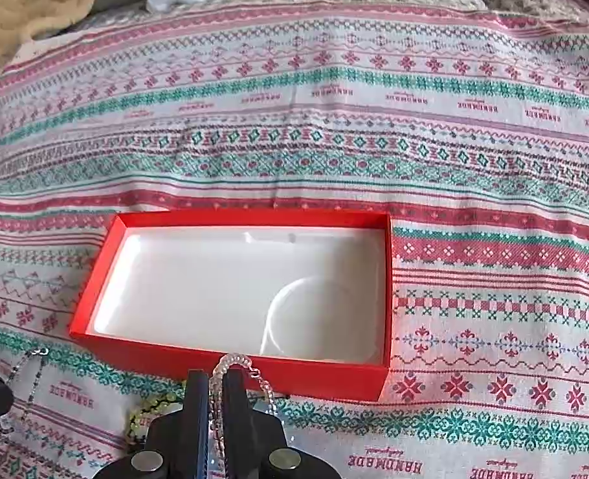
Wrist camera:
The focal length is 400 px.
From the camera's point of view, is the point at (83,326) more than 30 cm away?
nope
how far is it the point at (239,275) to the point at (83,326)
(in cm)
About 10.3 cm apart.
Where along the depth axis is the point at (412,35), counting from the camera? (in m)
Its depth is about 0.385 m.
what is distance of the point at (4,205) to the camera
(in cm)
Roughly 36.6 cm.
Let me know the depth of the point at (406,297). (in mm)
Looks like 255 mm.
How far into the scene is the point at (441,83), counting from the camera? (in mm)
Approximately 361 mm.
